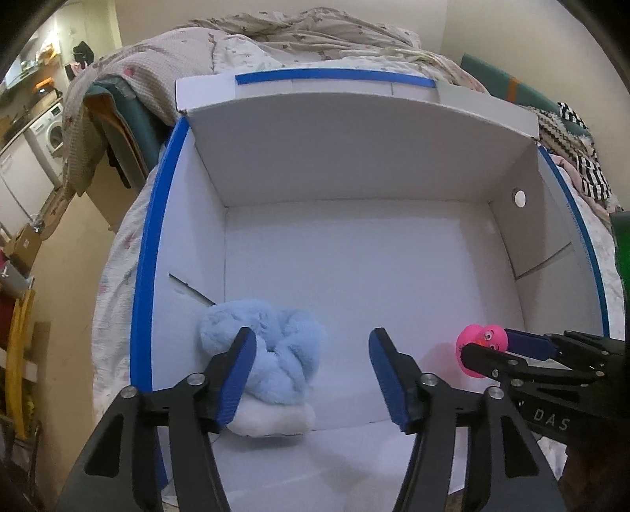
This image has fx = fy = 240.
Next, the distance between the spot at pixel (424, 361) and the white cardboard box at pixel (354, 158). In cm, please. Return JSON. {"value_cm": 18.8}
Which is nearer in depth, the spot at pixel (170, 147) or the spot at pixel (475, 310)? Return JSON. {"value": "spot at pixel (170, 147)"}
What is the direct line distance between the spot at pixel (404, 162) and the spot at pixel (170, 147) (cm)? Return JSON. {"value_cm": 19.0}
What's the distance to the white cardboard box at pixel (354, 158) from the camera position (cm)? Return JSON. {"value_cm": 19.1}
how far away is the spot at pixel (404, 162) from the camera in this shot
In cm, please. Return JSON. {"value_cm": 19.6}
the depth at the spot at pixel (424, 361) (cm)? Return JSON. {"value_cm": 18.8}
